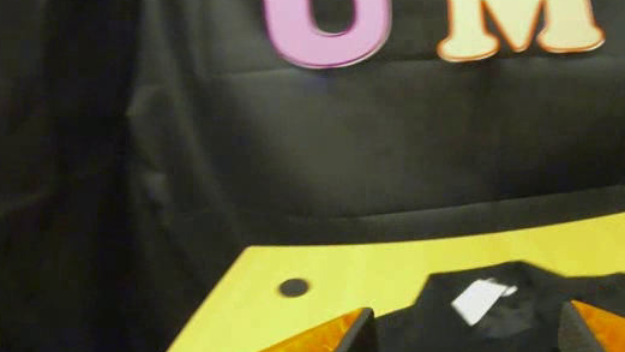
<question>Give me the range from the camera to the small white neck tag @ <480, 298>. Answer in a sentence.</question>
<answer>Relative to the camera, the small white neck tag @ <480, 298> sits at a depth of 39.3 centimetres.</answer>
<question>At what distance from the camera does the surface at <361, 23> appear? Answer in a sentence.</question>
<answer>The surface at <361, 23> lies at roughly 68.7 centimetres from the camera.</answer>
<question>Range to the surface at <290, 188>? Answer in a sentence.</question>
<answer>The z-distance from the camera to the surface at <290, 188> is 84.4 centimetres.</answer>
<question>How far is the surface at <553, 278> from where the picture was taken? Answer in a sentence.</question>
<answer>The camera is separated from the surface at <553, 278> by 39.4 centimetres.</answer>
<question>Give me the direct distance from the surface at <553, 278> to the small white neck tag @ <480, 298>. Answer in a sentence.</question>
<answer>The distance from the surface at <553, 278> to the small white neck tag @ <480, 298> is 10.6 centimetres.</answer>
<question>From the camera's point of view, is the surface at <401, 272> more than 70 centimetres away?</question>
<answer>No</answer>
